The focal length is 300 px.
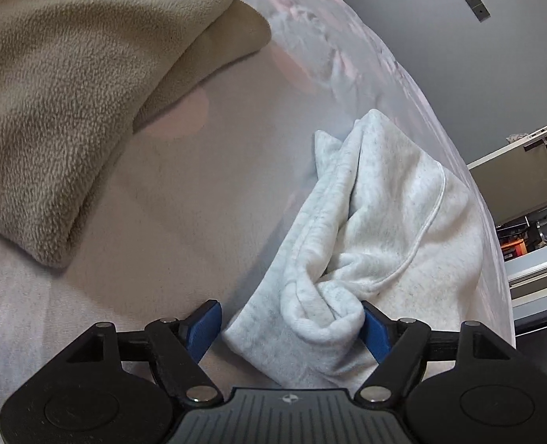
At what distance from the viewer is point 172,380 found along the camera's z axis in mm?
64

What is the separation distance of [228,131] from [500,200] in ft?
7.472

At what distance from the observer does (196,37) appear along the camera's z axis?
0.162 m

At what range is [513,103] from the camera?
1271 mm

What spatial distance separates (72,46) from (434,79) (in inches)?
72.36

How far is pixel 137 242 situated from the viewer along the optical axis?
5.33 inches

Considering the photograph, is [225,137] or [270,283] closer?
[270,283]

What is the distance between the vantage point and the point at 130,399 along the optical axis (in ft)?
0.173

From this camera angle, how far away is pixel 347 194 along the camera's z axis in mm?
179

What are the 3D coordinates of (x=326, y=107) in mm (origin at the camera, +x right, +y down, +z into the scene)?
(57, -129, 309)

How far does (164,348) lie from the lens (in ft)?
0.258

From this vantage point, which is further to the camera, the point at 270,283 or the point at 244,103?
the point at 244,103

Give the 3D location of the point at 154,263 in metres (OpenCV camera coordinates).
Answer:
(-0.059, 0.020, 0.138)

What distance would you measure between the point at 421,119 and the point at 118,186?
76.2 centimetres

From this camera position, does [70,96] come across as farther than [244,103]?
No

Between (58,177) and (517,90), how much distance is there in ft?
6.823

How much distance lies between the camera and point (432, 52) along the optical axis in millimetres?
1302
